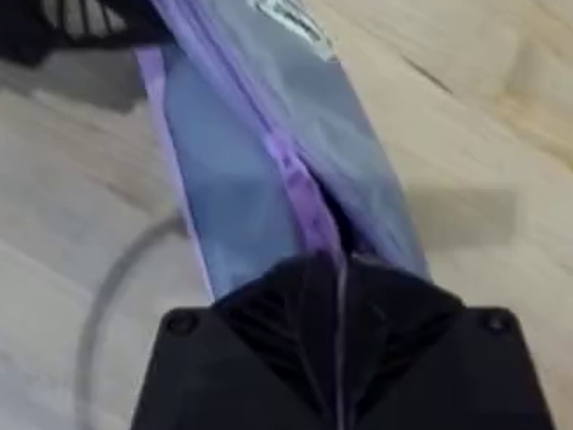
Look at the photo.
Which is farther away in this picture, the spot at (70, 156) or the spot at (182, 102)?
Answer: The spot at (70, 156).
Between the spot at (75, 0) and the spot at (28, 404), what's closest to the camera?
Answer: The spot at (75, 0).
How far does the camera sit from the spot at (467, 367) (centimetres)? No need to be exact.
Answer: 13 cm.
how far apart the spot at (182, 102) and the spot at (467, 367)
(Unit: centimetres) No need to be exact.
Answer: 17 cm.
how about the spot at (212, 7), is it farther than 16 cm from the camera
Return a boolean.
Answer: True
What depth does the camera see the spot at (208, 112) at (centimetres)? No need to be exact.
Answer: 26 cm.
